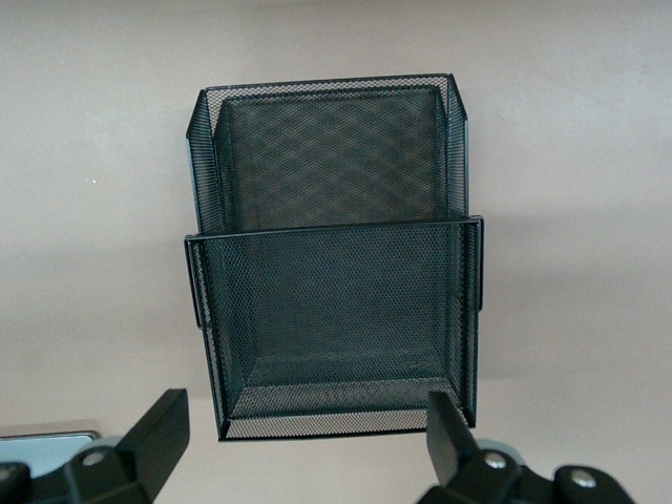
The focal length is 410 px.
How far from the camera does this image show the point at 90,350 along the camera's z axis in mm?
529

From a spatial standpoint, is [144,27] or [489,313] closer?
[144,27]

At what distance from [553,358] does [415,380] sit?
0.204 m

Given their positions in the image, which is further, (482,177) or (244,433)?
(482,177)

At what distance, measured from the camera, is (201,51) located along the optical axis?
45.1cm

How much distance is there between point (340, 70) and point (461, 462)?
17.07 inches

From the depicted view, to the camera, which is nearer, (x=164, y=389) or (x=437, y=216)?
(x=437, y=216)

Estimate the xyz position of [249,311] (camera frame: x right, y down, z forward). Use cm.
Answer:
(-11.1, 7.2, 50.4)

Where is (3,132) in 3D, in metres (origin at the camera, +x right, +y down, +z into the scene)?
(-0.391, -0.141, 0.470)

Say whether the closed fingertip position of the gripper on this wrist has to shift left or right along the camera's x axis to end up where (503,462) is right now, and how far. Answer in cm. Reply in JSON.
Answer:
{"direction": "right", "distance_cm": 5.3}

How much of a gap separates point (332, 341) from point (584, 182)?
362mm

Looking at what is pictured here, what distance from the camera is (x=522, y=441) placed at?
0.556m

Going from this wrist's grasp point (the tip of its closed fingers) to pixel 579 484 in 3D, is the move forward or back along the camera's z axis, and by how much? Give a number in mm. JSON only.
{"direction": "back", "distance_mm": 70}

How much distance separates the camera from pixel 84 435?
549 millimetres

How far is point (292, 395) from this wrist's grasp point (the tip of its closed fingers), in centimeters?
29.0

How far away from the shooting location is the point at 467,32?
44.5 cm

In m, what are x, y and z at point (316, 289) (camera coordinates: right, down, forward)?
(-0.027, 0.044, 0.503)

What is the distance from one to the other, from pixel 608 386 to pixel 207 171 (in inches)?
22.44

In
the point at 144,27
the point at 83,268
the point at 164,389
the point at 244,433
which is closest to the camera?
the point at 244,433

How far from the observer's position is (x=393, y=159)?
475 millimetres

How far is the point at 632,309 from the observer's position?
51.4 cm

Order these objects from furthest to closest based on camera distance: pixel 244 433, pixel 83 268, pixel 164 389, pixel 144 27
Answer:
pixel 164 389 > pixel 83 268 > pixel 144 27 > pixel 244 433

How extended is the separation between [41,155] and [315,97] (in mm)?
331

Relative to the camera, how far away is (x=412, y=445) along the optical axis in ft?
1.826

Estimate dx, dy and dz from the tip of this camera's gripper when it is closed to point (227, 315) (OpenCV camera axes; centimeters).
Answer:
(-10.7, 0.6, 26.4)

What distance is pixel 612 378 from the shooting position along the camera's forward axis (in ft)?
1.756

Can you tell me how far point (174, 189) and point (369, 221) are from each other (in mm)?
236
